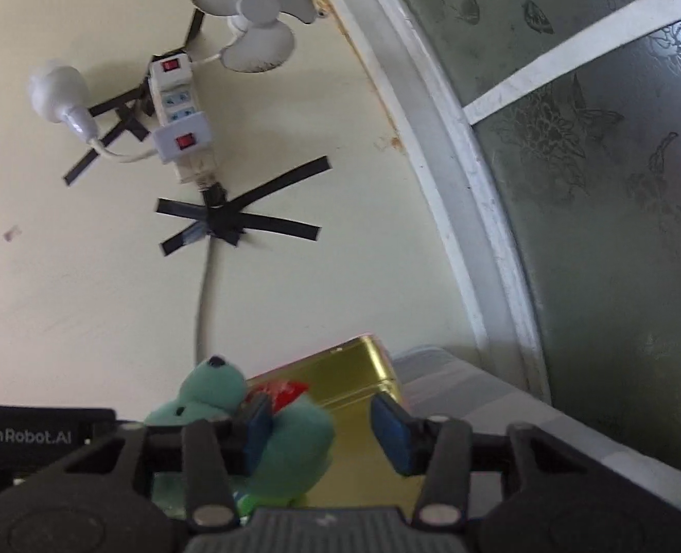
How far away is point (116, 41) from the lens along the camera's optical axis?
0.410 m

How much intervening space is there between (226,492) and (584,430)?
23.2cm

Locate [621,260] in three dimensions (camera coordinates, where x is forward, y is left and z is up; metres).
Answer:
(0.266, -0.240, 0.020)

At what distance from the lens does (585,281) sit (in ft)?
1.068

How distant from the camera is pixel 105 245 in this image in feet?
1.397

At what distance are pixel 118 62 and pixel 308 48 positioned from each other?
268mm

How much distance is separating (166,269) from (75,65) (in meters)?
0.356

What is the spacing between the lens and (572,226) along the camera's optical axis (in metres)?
0.315

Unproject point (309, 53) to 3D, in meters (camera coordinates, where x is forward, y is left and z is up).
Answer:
(0.456, 0.038, 0.303)

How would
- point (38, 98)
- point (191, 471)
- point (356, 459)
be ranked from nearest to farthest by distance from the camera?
point (191, 471)
point (356, 459)
point (38, 98)

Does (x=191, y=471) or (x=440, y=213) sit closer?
(x=191, y=471)

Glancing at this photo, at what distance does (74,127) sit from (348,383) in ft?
1.434

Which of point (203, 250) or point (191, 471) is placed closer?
point (191, 471)

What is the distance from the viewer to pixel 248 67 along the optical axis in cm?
31.1

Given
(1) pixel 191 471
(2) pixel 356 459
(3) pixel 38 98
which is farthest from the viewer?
(3) pixel 38 98

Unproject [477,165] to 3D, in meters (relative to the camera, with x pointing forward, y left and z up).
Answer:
(0.413, -0.157, 0.130)

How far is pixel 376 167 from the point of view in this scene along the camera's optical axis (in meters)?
0.476

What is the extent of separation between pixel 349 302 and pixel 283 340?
94 mm

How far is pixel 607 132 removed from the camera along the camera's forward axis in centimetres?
22.6

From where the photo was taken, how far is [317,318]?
47.2 centimetres

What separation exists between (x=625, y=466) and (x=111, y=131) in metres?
0.606

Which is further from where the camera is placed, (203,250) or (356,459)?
(203,250)

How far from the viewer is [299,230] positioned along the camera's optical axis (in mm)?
464
